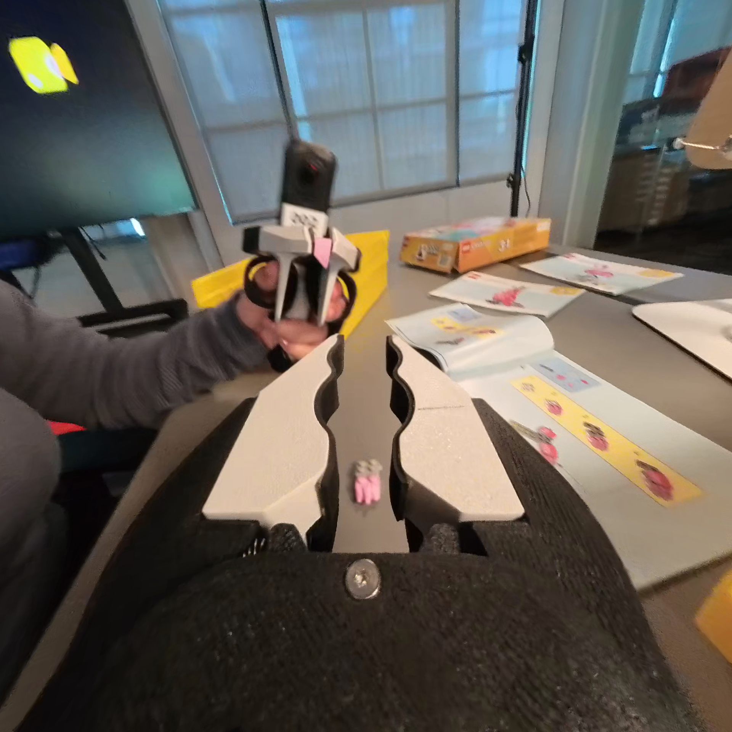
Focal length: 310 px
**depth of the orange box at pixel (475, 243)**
approximately 60.4 cm

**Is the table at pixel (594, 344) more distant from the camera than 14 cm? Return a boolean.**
true

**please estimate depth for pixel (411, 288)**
approximately 58.6 cm

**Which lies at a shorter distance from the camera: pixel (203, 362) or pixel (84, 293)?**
pixel (203, 362)

